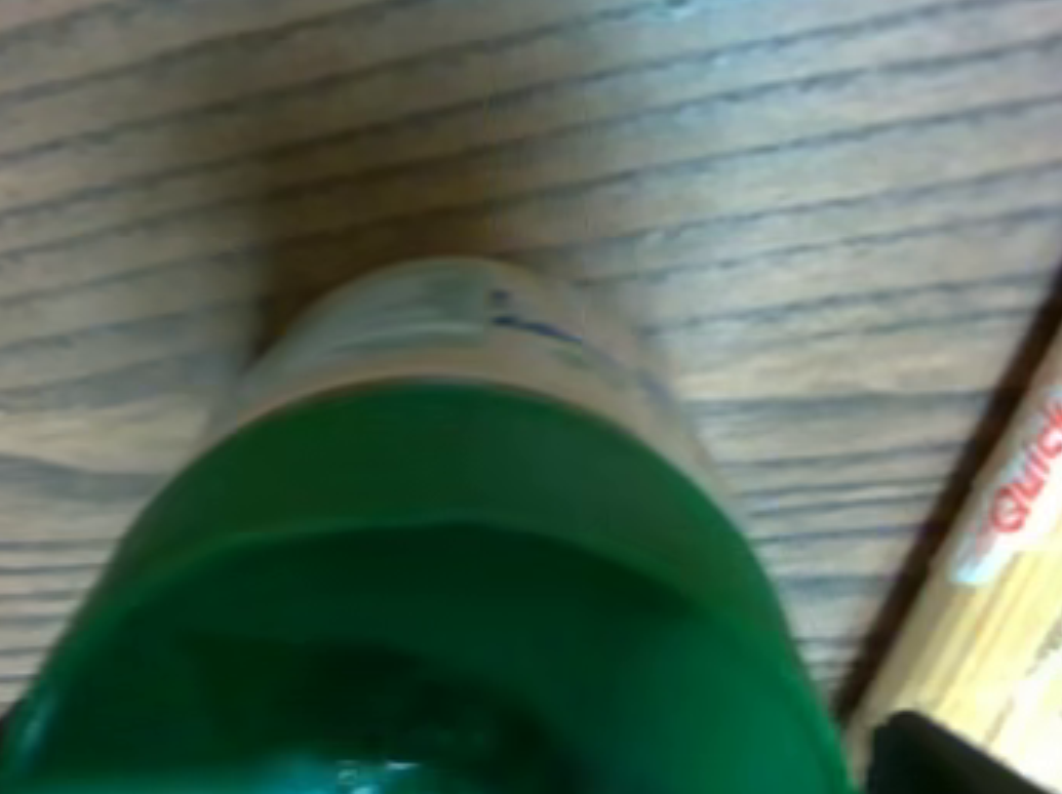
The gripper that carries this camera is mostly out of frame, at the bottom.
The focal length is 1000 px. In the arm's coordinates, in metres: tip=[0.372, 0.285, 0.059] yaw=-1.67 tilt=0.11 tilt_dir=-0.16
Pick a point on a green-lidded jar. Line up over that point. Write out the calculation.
Green-lidded jar: at (417, 721)
Going straight down, the gripper lands at: (473, 488)
Gap right in the image ≈ -0.004 m
Gap up in the image ≈ 0.021 m (measured parallel to the ground, though from here the point appears below the landing spot)
Image right, in the arm's axes = (cos(yaw), sin(yaw)) = (cos(-1.67), sin(-1.67)) = (-0.099, -0.995)
Image up, in the arm's axes = (-sin(yaw), cos(yaw)) = (0.995, -0.099)
Move = gap right × image right + gap up × image up = -0.004 × (-0.099, -0.995) + 0.021 × (0.995, -0.099) = (0.021, 0.002) m
New position = tip + move = (0.372, 0.285) + (0.021, 0.002) = (0.393, 0.287) m
Distance to move = √(0.021² + 0.002²) = 0.021 m
Lined up before the move (within 0.02 m)? 0.021 ≥ 0.02, so no
